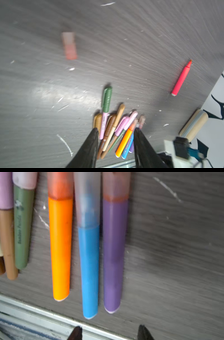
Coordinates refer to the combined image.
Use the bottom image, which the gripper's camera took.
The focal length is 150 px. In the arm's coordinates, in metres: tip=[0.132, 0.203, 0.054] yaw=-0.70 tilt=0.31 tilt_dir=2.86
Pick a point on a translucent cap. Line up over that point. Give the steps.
Translucent cap: pixel (87, 184)
Where the gripper would land: (121, 290)
Error right in the image ≈ -0.023 m
Error up in the image ≈ 0.076 m
Image right, in the arm's axes = (cos(yaw), sin(yaw)) = (cos(-0.70), sin(-0.70)) = (0.765, -0.644)
Image up, in the arm's axes = (-sin(yaw), cos(yaw)) = (0.644, 0.765)
Move = error right * image right + error up * image up = -0.023 * (0.765, -0.644) + 0.076 * (0.644, 0.765) = (0.031, 0.073) m
Goal = tip + move = (0.132, 0.203) + (0.031, 0.073) = (0.163, 0.276) m
Length of the move = sqrt(0.031^2 + 0.073^2) = 0.079 m
Lined up to begin with (within 0.02 m)? 0.079 >= 0.02, so no
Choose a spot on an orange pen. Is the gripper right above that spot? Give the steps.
Orange pen: pixel (60, 246)
Where the gripper would land: (121, 290)
Error right in the image ≈ -0.047 m
Error up in the image ≈ 0.035 m
Image right, in the arm's axes = (cos(yaw), sin(yaw)) = (cos(-0.70), sin(-0.70)) = (0.765, -0.644)
Image up, in the arm's axes = (-sin(yaw), cos(yaw)) = (0.644, 0.765)
Move = error right * image right + error up * image up = -0.047 * (0.765, -0.644) + 0.035 * (0.644, 0.765) = (-0.013, 0.057) m
Goal = tip + move = (0.132, 0.203) + (-0.013, 0.057) = (0.119, 0.260) m
Length of the move = sqrt((-0.013)^2 + 0.057^2) = 0.058 m
Lined up (within 0.02 m)? 0.058 >= 0.02, so no
